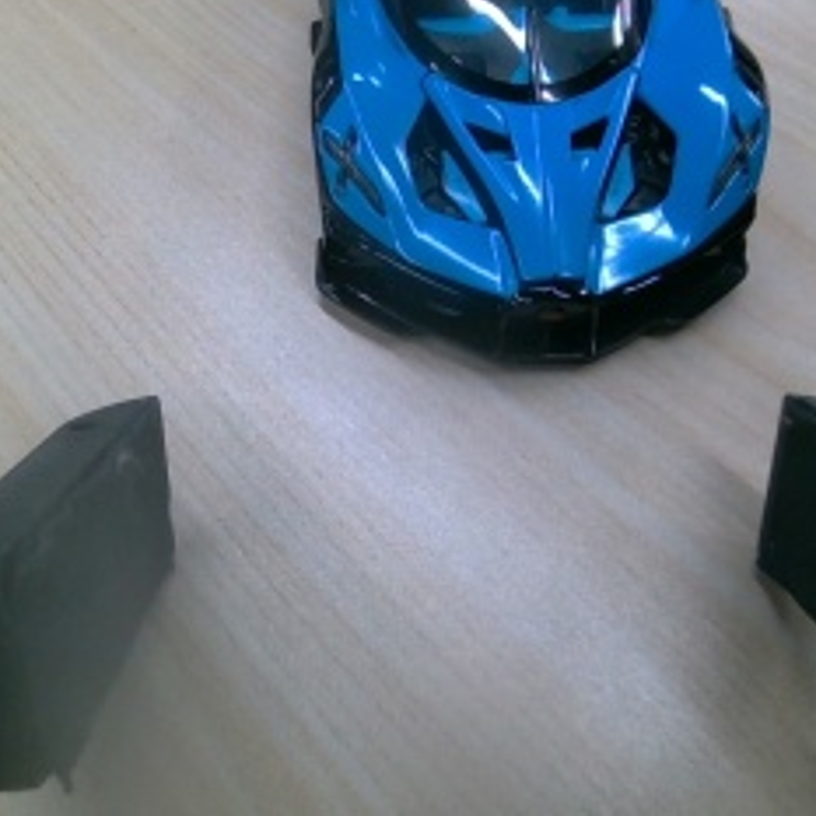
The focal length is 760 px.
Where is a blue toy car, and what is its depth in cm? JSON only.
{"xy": [541, 106], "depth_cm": 11.2}
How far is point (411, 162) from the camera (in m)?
0.109
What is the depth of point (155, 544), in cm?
9.6
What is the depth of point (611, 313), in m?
0.107
